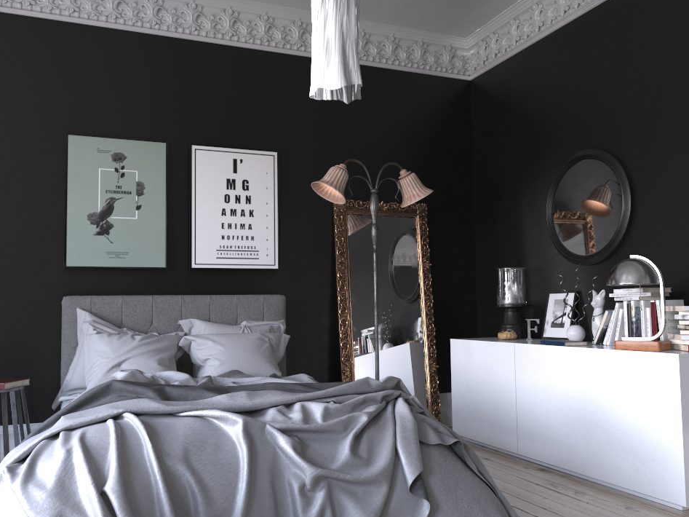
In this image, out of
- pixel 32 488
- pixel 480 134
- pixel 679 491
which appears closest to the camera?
pixel 32 488

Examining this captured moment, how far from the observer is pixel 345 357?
19.0ft

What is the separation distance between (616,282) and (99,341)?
3.53m

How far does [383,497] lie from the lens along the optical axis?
2.86 meters

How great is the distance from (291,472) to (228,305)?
2.74 m

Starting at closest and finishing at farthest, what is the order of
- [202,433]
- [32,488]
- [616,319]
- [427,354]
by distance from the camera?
[32,488], [202,433], [616,319], [427,354]

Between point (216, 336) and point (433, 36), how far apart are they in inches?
146

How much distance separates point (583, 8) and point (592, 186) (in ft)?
4.74

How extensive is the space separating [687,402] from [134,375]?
10.4 ft

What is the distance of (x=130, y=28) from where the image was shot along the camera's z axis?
543 cm

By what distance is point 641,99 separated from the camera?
15.4 ft

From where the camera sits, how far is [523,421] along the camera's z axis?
15.8ft

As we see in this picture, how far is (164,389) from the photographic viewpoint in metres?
3.31

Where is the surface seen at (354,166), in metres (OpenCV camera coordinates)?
(0.10, -0.88, 6.16)

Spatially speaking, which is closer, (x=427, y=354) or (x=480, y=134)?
(x=427, y=354)

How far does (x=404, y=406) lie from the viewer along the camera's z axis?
3.23 metres

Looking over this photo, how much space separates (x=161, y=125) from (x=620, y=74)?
12.1 feet

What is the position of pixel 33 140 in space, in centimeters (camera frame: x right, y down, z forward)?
(-245, -93, 511)

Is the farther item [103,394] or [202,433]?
[103,394]

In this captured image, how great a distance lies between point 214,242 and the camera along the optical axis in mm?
5535

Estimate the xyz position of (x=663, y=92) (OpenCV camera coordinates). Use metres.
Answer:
(2.23, -1.16, 4.51)

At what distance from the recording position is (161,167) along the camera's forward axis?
542 cm

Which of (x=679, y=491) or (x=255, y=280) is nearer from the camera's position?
(x=679, y=491)
